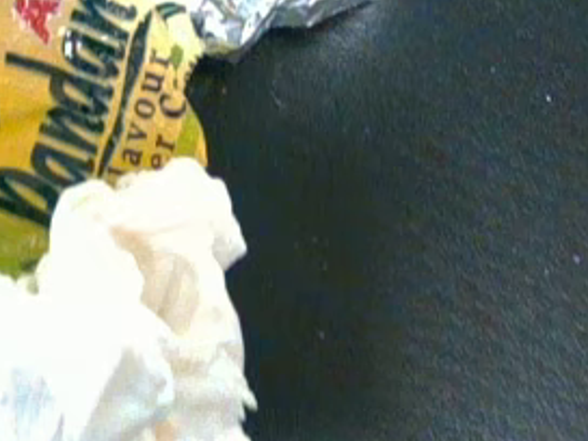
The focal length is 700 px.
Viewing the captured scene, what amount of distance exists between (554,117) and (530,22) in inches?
0.87

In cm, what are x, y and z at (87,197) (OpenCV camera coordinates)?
(-2.9, -0.3, 9.6)

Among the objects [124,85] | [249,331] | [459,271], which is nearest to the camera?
[124,85]

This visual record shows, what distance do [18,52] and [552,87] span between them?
0.120 meters

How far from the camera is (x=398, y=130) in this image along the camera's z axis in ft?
0.500

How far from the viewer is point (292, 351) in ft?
0.443

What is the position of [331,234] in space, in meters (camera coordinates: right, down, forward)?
(0.007, 0.003, 0.142)

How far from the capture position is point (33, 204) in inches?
3.83

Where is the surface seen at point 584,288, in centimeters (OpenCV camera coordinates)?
(6.1, 1.5, 16.4)

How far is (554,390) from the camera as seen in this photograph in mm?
157

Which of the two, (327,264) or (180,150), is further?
(327,264)

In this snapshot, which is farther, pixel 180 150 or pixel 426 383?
pixel 426 383

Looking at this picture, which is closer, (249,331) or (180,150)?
(180,150)

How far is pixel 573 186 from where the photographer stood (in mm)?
168

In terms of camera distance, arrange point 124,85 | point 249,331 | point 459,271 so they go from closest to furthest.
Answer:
1. point 124,85
2. point 249,331
3. point 459,271

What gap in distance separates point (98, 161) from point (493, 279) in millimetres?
91

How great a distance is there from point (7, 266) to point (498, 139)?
109mm

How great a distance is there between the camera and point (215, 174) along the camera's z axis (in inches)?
5.27

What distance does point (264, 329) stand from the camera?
0.438ft

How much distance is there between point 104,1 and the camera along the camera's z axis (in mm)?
101

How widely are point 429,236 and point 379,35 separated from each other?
0.142ft

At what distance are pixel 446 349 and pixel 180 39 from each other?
0.083 m

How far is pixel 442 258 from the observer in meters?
0.152
